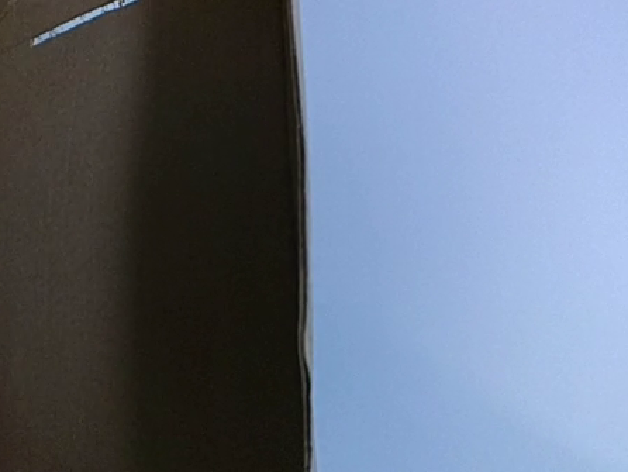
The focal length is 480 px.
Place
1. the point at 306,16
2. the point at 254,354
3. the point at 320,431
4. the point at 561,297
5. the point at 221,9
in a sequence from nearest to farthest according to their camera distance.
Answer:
1. the point at 254,354
2. the point at 221,9
3. the point at 561,297
4. the point at 320,431
5. the point at 306,16

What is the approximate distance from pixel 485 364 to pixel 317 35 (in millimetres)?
516

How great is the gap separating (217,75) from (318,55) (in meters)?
0.556

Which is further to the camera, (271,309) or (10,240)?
(10,240)

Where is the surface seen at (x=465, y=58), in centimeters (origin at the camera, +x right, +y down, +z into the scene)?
(21.0, -24.7, 61.6)

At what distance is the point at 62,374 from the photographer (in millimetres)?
150

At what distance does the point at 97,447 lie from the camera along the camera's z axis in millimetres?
141

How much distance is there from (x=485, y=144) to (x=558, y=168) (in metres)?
0.102

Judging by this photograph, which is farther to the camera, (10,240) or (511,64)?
(511,64)

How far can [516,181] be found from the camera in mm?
578

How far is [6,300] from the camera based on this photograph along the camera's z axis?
0.529 feet

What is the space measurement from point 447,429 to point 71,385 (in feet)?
1.696

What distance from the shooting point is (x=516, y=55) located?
0.598m

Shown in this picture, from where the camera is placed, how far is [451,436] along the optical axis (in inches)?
21.77

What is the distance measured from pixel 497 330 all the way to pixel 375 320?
0.156 meters

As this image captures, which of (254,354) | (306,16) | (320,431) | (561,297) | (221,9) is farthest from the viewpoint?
(306,16)

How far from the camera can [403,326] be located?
0.590 metres

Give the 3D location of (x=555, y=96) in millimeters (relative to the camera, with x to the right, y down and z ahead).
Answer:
(326, -191, 577)

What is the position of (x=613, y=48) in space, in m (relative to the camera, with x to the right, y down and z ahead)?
(0.427, -0.271, 0.560)

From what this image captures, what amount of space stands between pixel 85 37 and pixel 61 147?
2.01 inches

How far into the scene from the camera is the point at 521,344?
0.548 metres

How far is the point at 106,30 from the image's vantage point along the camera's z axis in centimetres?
17.5
